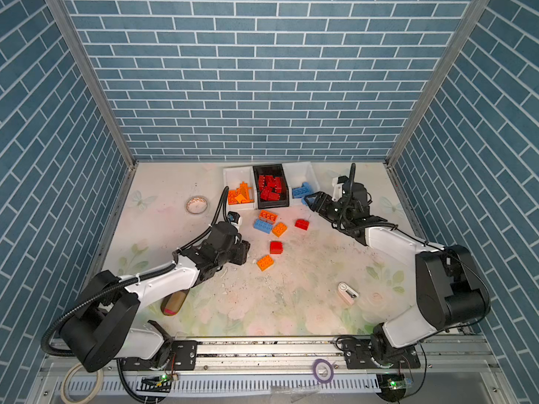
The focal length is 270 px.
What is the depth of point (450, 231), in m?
0.91
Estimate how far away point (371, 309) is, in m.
0.85
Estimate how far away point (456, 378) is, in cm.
76.7
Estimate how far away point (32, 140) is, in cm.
70.4
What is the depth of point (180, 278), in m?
0.56
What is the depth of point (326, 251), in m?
0.96
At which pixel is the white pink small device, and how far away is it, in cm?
(347, 292), 84.6 cm
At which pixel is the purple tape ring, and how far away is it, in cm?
(323, 371), 73.1 cm
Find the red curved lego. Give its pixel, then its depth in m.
(299, 223), 1.020 m
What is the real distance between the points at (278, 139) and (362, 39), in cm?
47.2
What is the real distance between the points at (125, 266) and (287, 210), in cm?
60.4
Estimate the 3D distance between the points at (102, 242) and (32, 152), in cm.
44.3
